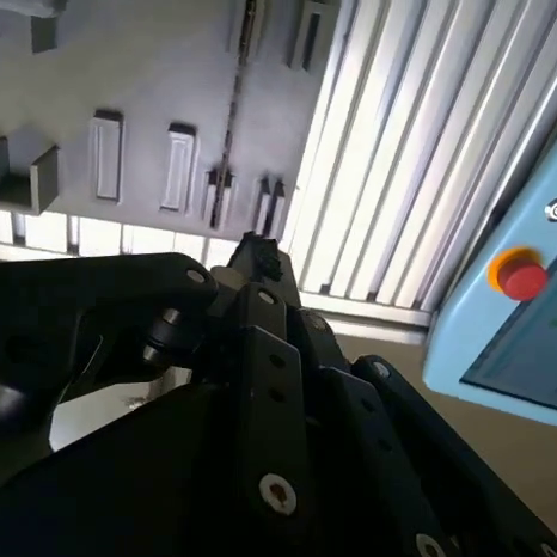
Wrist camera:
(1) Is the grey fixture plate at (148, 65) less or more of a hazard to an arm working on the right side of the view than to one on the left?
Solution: less
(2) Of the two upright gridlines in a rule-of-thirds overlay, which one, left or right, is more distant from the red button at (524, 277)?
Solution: left
